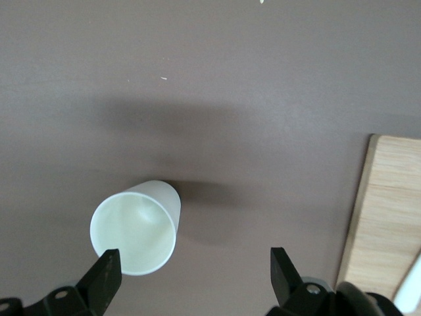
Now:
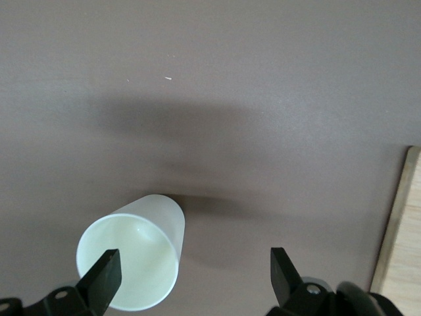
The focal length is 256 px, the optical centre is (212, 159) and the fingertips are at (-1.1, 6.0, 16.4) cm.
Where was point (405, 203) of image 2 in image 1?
[368, 183]
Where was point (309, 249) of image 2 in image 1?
[289, 225]
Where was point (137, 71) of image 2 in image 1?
[136, 72]
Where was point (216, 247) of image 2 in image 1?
[208, 226]
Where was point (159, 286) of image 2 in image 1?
[158, 256]
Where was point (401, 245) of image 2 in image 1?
[365, 219]
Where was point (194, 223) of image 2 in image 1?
[189, 205]
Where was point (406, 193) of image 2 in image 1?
[369, 173]
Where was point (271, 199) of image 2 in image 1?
[255, 182]
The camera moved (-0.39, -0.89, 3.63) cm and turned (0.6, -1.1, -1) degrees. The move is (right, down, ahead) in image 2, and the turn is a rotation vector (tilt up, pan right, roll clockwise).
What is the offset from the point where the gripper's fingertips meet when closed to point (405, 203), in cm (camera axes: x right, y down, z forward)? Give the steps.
Same point in image 1: (368, 183)
Lens distortion: small
Corrected for the turn = (368, 183) rotated by (-0.6, 1.1, 1) degrees = (375, 189)
Shift in x = 375 - 405 = -30 px
Pixels from centre = 375 - 212 = 163 px
Depth = (focal length × move right - pixels from centre × move ahead) / shift = (256 × (-0.39) - 163 × 3.63) / (-30) = (-99.84 - 591.69) / (-30) = -691.53 / (-30) = 23.1 cm
Right of the camera ≈ 17.7 cm
Down from the camera ≈ 4.1 cm
Offset = (right, down, depth) - fingertips = (17.7, 4.1, 23.1) - (-1.1, 6.0, 16.4) = (18.8, -1.9, 6.7) cm
Between the fingers? no
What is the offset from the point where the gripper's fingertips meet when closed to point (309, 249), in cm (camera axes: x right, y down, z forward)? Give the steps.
Same point in image 1: (289, 225)
Lens distortion: small
Corrected for the turn = (289, 225) rotated by (-0.6, 1.1, 1) degrees = (293, 230)
Shift in y = 230 - 249 = -19 px
Pixels from centre = 230 - 159 = 71 px
Depth = (focal length × move down - pixels from centre × move ahead) / shift = (256 × (-0.89) - 71 × 3.63) / (-19) = (-227.84 - 257.73) / (-19) = -485.57 / (-19) = 25.6 cm
Right of the camera = (x - centre x) × depth / focal length = (309 - 212) × 25.6 / 256 = 9.7 cm
Down from the camera = (y - centre y) × depth / focal length = (249 - 159) × 25.6 / 256 = 9.0 cm
Offset = (right, down, depth) - fingertips = (9.7, 9.0, 25.6) - (-1.1, 6.0, 16.4) = (10.8, 3.0, 9.2) cm
Between the fingers? no
